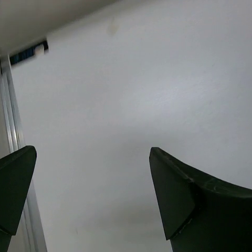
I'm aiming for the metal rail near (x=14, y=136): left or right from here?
Left
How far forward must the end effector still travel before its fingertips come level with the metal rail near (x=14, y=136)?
236 millimeters
